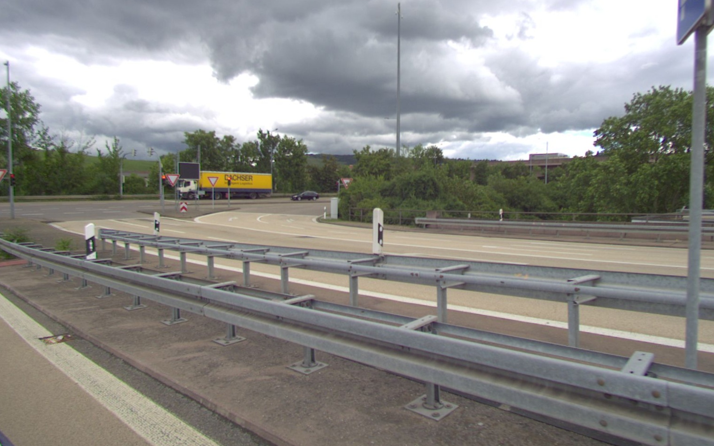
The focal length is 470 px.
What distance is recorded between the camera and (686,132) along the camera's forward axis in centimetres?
4240

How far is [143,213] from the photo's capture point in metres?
42.8

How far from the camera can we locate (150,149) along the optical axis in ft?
187

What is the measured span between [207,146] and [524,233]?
59.3m

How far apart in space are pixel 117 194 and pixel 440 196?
1938 inches

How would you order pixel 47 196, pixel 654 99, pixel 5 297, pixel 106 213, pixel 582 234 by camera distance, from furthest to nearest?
pixel 47 196 > pixel 654 99 > pixel 106 213 > pixel 582 234 > pixel 5 297

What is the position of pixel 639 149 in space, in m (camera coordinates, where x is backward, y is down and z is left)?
(-46.84, -7.23, -28.75)

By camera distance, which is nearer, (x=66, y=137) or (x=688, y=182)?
(x=688, y=182)

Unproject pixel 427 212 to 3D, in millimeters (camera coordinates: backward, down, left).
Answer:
(-27796, -615, -4182)

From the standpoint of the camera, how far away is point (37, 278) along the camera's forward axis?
9.98 metres

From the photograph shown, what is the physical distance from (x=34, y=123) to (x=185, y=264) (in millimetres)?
59799

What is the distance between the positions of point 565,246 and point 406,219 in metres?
15.2

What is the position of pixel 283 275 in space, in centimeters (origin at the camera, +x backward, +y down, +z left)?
(-914, 99, 143)

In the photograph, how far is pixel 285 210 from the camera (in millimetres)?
51364

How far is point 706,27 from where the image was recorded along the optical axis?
2584 mm

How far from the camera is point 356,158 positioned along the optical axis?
51.3 meters

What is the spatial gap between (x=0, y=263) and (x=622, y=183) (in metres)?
47.0

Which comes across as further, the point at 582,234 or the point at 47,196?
the point at 47,196

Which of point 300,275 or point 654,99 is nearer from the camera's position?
point 300,275

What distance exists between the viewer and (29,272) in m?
11.0

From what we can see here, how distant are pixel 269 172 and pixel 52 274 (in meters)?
70.4

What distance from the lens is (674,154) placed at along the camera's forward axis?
4509 cm

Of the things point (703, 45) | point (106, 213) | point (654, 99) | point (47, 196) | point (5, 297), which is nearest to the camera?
point (703, 45)
